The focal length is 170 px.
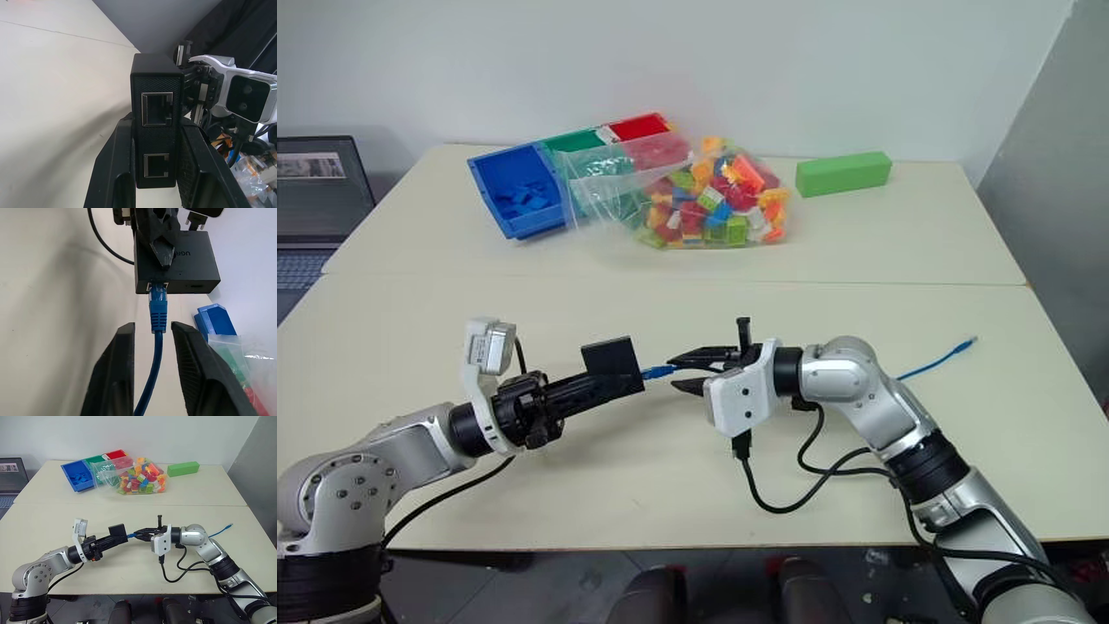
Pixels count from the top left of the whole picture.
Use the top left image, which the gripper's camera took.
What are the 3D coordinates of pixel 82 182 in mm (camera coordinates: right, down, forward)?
(-57, 80, 174)

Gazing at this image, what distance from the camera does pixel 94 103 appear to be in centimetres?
27.1

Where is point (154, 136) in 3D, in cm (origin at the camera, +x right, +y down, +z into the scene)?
(0.7, 1.4, 7.6)

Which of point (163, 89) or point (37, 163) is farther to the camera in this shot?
point (37, 163)

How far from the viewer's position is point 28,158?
0.507 ft

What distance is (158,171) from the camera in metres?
0.08

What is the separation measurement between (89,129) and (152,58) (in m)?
0.16

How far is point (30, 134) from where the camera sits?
17.0 cm

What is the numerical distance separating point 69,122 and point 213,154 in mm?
189

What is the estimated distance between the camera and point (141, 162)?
80mm

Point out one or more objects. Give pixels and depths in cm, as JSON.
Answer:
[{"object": "box", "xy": [157, 117], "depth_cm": 7.4}]

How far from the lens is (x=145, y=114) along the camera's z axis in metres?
0.07

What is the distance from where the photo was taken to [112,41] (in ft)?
1.73

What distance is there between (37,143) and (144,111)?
146 millimetres

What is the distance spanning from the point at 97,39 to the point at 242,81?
1.284ft

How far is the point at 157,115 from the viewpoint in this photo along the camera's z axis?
0.07m

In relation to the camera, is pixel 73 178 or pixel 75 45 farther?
pixel 75 45

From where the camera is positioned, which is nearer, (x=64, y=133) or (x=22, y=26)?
(x=64, y=133)
